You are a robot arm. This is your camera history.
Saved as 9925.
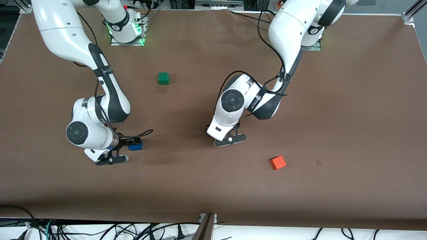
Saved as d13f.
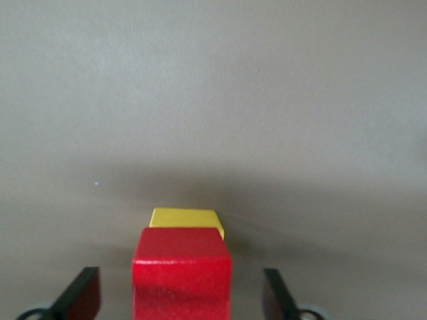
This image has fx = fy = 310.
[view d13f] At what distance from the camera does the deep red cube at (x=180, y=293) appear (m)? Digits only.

0.157

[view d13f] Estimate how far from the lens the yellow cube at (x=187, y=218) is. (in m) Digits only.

0.227

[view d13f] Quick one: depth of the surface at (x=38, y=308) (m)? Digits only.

0.109

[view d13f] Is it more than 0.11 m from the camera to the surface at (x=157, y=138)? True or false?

True.

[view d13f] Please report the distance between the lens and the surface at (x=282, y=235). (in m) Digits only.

0.260

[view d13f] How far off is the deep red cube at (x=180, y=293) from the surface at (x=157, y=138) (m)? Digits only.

0.121

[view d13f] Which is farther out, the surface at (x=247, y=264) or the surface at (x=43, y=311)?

surface at (x=247, y=264)

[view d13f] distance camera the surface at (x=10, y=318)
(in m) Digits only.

0.238

